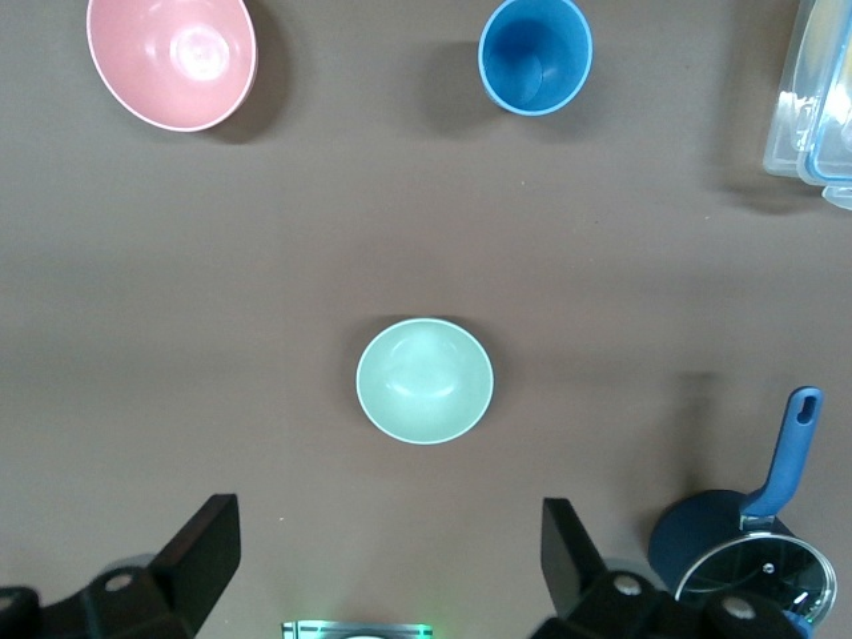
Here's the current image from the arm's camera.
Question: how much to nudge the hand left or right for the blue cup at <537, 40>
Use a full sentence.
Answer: Centering the tool tip on the blue cup at <537, 40> calls for a sideways translation of 4.2 in to the right.

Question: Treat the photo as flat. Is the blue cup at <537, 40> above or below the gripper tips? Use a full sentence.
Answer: In the photo, the blue cup at <537, 40> is above the gripper tips.

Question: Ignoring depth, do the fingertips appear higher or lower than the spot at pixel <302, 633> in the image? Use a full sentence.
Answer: The fingertips are higher in the image.

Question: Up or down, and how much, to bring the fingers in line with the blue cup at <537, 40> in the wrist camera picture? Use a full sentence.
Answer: The up/down offset of the blue cup at <537, 40> from the tool axis, in the gripper's frame, is 10.6 in up.

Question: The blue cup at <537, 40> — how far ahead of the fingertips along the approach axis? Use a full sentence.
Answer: Only counting the approach direction, the blue cup at <537, 40> is forward of the fingertip plane by 12.3 in.

